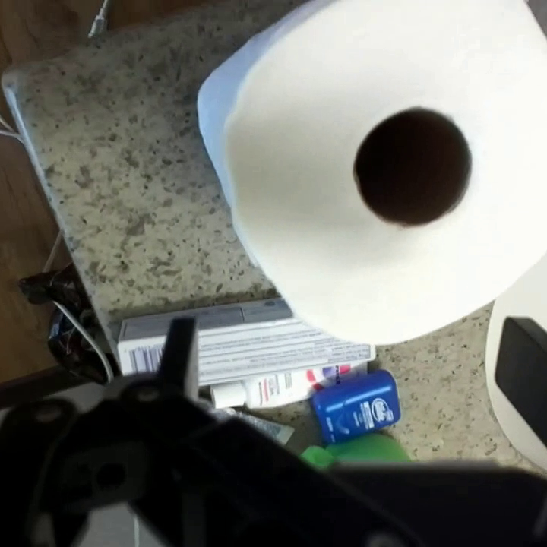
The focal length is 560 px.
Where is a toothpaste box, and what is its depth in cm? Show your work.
Position in the image: (255, 343)
Opposite edges: (239, 304), (249, 377)
Size in the image = sqrt((249 - 239)**2 + (377 - 304)**2) = 74 px
Real size ~ 4.2 cm
Depth = focal length * real size / size in the image = 560 * 4.2 / 74 = 31.8 cm
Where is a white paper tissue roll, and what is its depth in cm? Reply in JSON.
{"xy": [390, 124], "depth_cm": 20.5}
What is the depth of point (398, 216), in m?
0.207
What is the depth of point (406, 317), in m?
0.219
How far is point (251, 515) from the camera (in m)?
0.081
